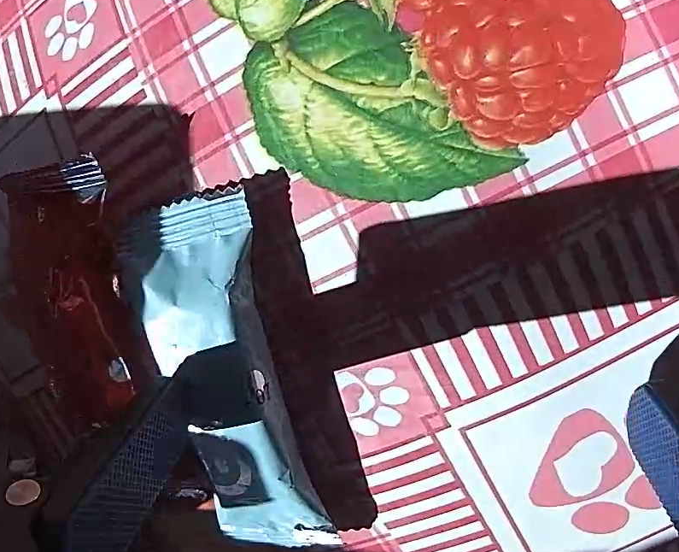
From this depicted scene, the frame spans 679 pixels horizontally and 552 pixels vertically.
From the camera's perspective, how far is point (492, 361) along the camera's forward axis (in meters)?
0.14

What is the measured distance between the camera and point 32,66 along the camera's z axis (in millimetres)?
145

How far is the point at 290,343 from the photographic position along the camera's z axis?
0.480 ft

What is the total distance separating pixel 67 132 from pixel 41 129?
0.01 meters

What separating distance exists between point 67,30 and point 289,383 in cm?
13.0

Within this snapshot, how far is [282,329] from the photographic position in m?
0.15

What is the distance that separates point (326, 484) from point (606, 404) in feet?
0.29

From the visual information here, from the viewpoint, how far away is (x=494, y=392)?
0.454 feet

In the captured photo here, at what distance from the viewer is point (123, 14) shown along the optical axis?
135 mm

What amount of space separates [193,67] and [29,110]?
0.07m

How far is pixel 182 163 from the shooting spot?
0.465ft

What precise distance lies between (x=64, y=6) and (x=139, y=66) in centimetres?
4.1

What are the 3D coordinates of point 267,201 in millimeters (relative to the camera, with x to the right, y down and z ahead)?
(-19, -20, 138)

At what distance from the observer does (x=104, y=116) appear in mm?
143

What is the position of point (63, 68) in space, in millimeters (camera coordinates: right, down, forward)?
(-90, -63, 143)

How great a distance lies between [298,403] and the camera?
0.494ft

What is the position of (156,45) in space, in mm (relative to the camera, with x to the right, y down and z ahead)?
(-54, -64, 135)
